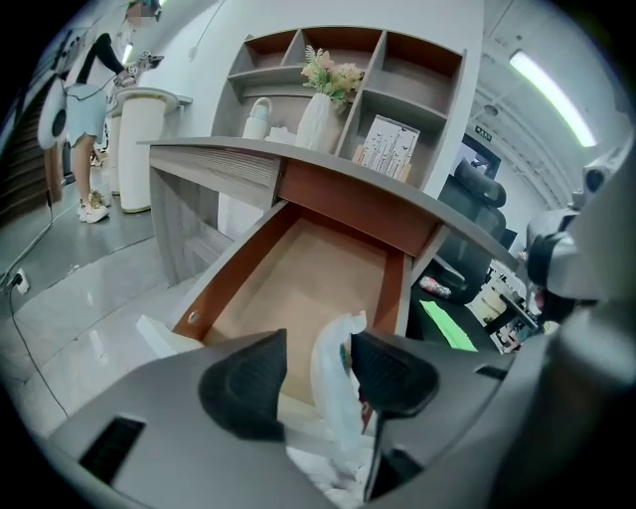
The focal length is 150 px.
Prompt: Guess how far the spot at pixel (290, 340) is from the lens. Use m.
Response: 0.154 meters

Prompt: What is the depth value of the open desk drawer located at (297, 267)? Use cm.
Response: 21.1 centimeters

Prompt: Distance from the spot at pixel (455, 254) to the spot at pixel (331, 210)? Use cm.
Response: 85.4 centimeters

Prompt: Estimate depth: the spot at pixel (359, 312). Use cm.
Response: 18.5 centimeters

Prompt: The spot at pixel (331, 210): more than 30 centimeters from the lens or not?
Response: Nope

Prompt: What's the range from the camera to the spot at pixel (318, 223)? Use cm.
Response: 27.5 centimeters

